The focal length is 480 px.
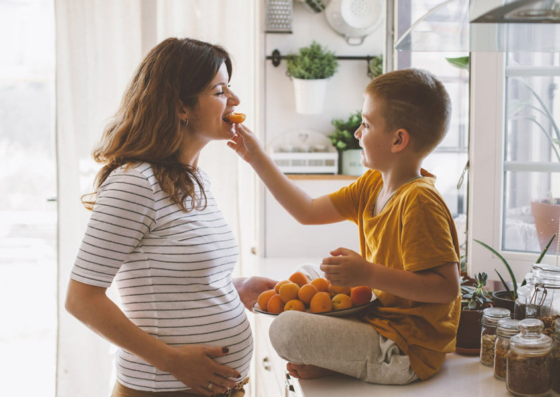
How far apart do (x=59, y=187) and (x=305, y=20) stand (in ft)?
4.85

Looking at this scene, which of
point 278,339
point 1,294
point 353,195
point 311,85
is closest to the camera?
point 278,339

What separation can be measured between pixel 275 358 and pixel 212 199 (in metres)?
0.70

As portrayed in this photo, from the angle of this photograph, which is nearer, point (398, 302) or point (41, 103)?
point (398, 302)

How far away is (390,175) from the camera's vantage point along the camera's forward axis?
111cm

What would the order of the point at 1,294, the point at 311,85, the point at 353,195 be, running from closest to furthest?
the point at 353,195 < the point at 311,85 < the point at 1,294

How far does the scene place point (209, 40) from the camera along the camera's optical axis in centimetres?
238

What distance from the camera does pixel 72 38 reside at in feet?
7.49

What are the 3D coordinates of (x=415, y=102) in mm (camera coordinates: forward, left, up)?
(1041, -292, 207)

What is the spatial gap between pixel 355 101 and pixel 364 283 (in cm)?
171

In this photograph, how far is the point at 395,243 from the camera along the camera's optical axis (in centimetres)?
103

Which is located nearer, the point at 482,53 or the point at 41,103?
the point at 482,53

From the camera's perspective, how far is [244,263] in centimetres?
249

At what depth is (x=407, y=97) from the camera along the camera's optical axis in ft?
3.41

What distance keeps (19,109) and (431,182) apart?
94.4 inches

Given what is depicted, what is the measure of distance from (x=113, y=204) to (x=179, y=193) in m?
0.15

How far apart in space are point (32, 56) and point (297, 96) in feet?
4.81

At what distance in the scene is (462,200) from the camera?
2.47m

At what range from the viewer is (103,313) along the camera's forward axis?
979 millimetres

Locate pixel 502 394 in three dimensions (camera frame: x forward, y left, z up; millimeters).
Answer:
(984, -454, -401)

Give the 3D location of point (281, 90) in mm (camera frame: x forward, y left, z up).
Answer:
(2469, -10, 554)

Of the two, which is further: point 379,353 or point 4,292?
point 4,292

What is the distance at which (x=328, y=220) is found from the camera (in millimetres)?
1350
